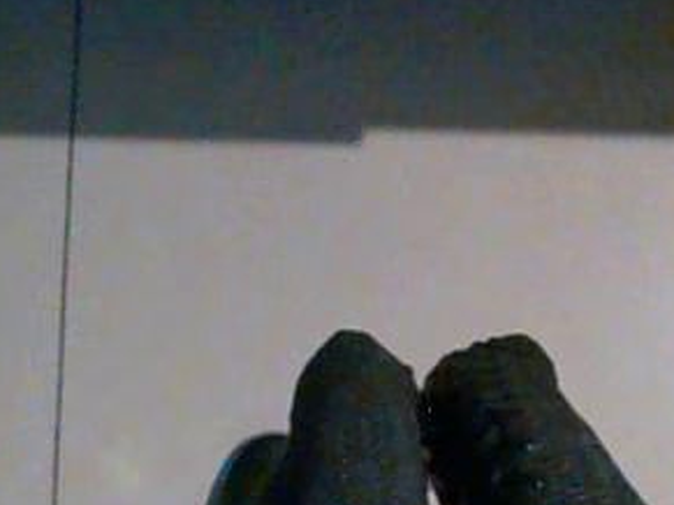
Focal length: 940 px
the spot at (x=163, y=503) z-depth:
63.6 centimeters.
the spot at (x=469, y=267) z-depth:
64.2 centimeters.
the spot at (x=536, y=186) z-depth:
64.8 centimeters.
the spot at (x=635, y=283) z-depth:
63.8 centimeters.
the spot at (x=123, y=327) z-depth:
65.5 centimeters.
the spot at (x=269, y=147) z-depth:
66.5 centimeters.
